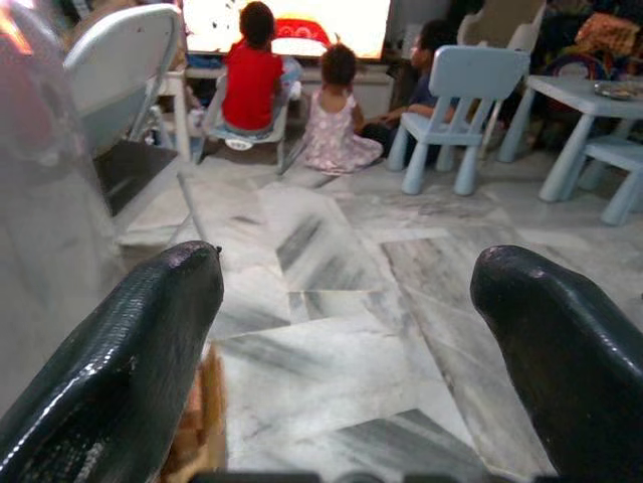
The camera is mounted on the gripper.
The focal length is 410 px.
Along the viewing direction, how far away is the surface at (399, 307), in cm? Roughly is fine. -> 125 cm
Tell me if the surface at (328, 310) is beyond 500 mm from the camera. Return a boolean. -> true
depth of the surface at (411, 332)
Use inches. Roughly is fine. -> 46 in
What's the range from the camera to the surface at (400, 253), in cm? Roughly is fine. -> 148 cm
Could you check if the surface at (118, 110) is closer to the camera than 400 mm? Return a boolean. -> false
